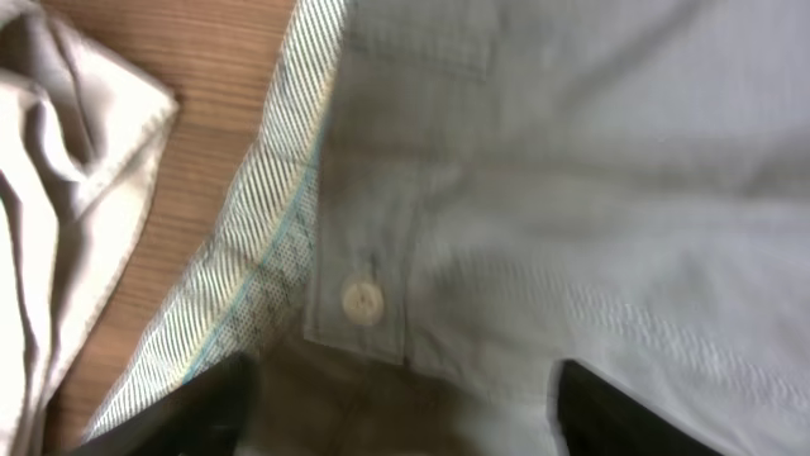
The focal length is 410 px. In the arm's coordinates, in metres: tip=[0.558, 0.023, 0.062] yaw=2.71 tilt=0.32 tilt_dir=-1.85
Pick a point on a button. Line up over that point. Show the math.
Button: pixel (363, 305)
Where the gripper would land: (412, 294)
Offset right in the picture ≈ -0.018 m
Offset up in the picture ≈ -0.005 m
Picture right, in the arm's axes = (cos(yaw), sin(yaw)) = (cos(2.71), sin(2.71)) = (-0.908, 0.418)
Picture up, in the arm's axes = (-sin(yaw), cos(yaw)) = (-0.418, -0.908)
Move = offset right * picture right + offset up * picture up = -0.018 * (-0.908, 0.418) + (-0.005) * (-0.418, -0.908) = (0.018, -0.003) m
New position = tip + move = (0.558, 0.023) + (0.018, -0.003) = (0.576, 0.020) m
Length of the move = sqrt(0.018^2 + (-0.003)^2) = 0.018 m
Lined up before moving (within 0.02 m)? 0.018 < 0.02, so yes
